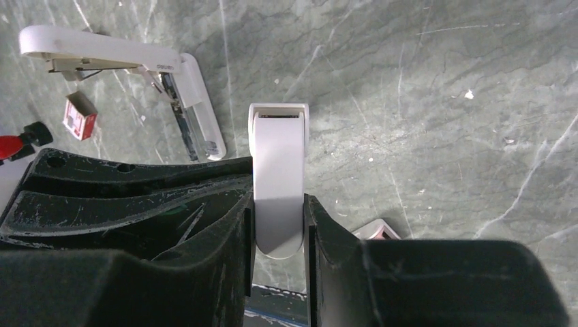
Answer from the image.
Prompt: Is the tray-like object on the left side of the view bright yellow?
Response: No, it's black.

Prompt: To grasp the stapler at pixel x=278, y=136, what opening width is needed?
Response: 22 mm

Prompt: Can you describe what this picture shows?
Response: Your dark gripper is over a grey, marble-patterned surface with a pale object between its fingers, an open stapler and a small red box at the upper left, and a black tray-like object on the left.

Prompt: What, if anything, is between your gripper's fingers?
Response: A long, white object that looks like a stapler seen from above is between your fingers.

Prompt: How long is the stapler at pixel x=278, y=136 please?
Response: 73 mm

